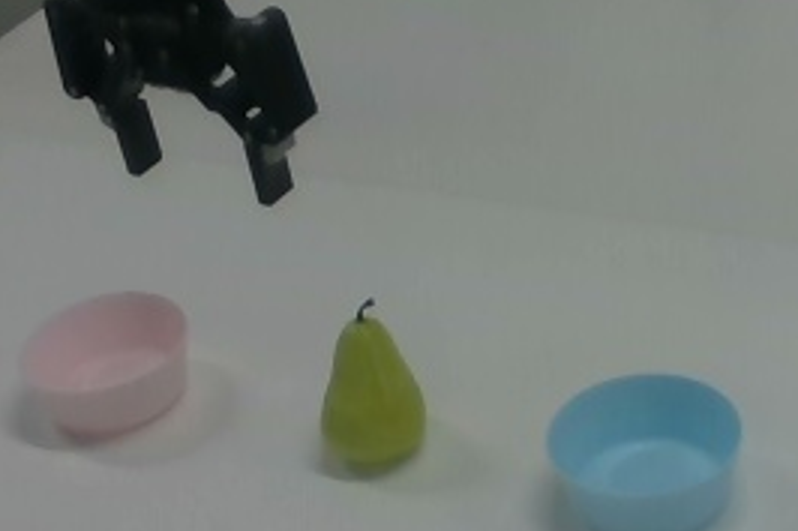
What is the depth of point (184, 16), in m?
0.876
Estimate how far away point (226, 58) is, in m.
0.900
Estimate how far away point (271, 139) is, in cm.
89.7
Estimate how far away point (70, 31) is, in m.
0.931
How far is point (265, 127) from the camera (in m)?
0.887
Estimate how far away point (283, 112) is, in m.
0.879
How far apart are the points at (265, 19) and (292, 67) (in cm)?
2.8
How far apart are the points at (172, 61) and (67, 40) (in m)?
0.081
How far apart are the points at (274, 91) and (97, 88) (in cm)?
13.0
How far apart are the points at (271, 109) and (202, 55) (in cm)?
4.4
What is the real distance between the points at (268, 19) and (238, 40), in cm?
2.0
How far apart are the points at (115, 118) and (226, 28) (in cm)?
11.3
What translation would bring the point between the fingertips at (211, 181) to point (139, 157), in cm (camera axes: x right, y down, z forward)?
-4.0, -1.4, 1.5
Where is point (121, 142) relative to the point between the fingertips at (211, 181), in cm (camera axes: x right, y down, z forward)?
-4.8, -2.1, 0.6
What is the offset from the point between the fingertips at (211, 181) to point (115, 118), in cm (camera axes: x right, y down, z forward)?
-5.0, -3.3, -0.1
